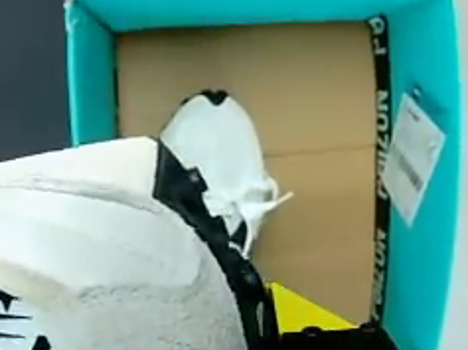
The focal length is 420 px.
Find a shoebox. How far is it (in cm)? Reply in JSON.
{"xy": [340, 62], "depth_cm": 42.7}
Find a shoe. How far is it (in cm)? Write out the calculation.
Position in the image: (212, 137)
Endpoints: (188, 101), (264, 216)
Apparent size = √((264 − 188)² + (216 − 101)²) = 138 px
True size ≈ 12.0 cm
Depth = focal length × true size ÷ apparent size = 420 × 12.0 ÷ 138 = 36.5 cm
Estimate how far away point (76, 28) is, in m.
0.255
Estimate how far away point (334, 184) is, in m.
0.441
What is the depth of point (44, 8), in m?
0.385
